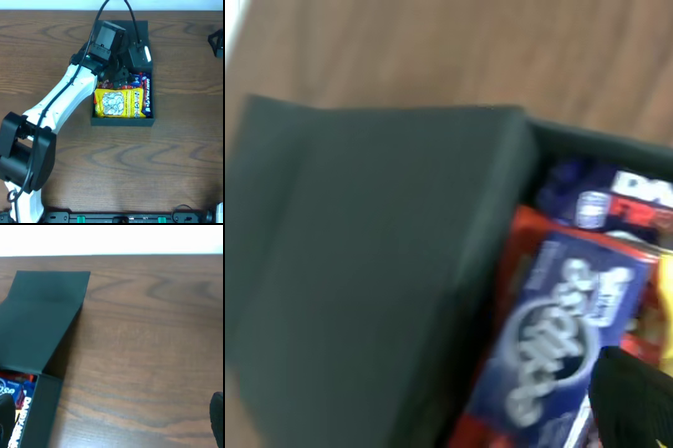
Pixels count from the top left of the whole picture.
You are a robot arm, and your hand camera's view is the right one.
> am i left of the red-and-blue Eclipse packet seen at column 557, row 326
yes
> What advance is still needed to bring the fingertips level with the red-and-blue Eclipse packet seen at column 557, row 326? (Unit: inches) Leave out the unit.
1.7
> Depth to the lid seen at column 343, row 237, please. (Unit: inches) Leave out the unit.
8.8
